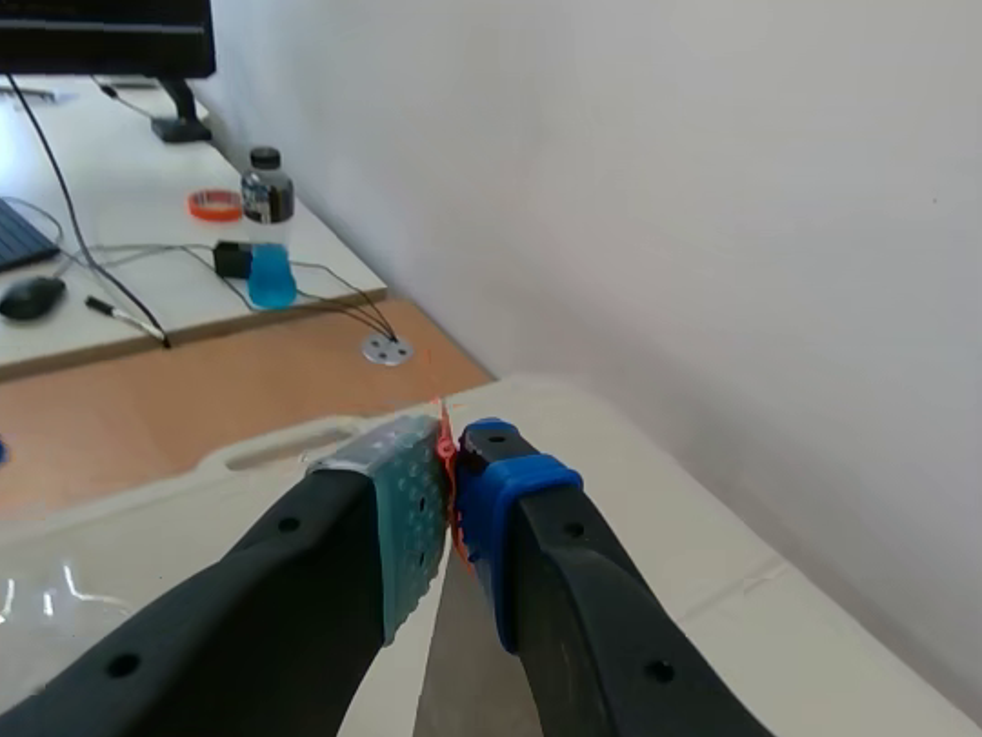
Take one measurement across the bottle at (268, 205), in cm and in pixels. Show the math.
True span ≈ 22.8 cm
Opposite edges: (267, 148), (270, 308)
Span in pixels = √((270 − 267)² + (308 − 148)²) = 160 px
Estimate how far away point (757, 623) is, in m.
0.485
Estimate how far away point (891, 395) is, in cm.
57.7
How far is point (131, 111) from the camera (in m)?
1.510
